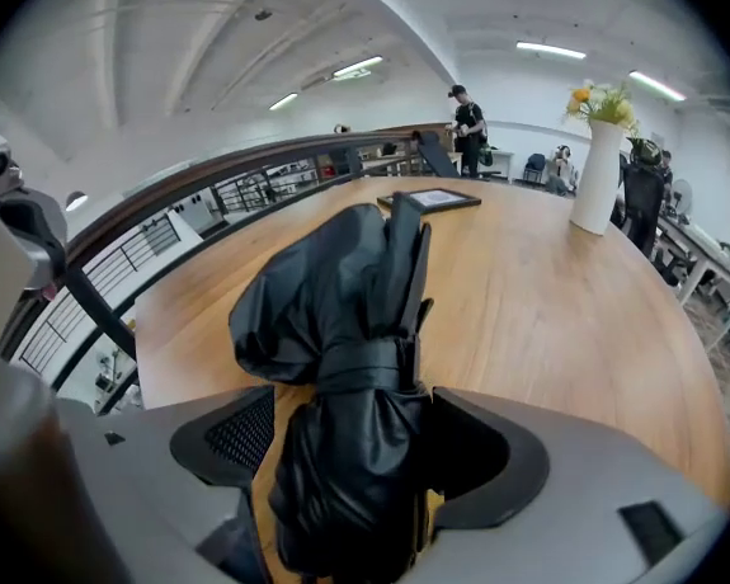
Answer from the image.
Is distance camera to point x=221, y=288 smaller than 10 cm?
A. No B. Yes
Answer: A. No
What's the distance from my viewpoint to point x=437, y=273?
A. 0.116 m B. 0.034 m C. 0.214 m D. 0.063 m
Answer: C. 0.214 m
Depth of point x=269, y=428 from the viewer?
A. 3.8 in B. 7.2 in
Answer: A. 3.8 in
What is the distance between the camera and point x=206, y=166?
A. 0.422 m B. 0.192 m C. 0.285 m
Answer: A. 0.422 m
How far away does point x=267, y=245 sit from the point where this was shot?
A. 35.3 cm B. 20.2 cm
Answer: A. 35.3 cm
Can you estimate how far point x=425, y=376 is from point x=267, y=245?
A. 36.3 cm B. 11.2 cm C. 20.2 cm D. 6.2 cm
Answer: A. 36.3 cm
